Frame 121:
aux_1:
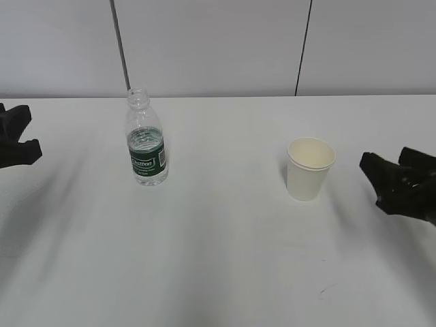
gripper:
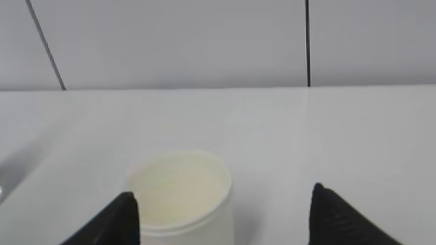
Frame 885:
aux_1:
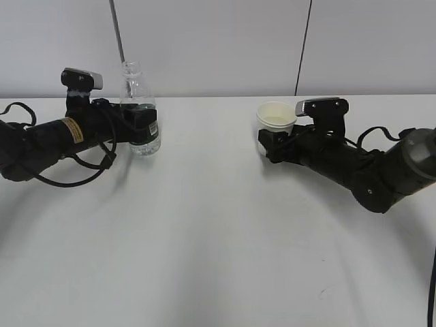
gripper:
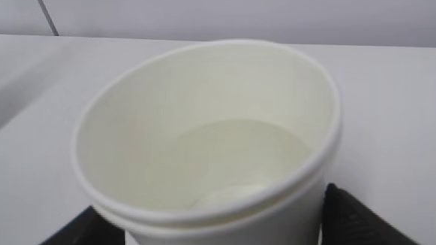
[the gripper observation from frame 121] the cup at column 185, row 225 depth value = 208 mm.
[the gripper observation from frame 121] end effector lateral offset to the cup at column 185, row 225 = Left 21 mm.
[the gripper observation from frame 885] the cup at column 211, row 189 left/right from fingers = Left 5 mm.
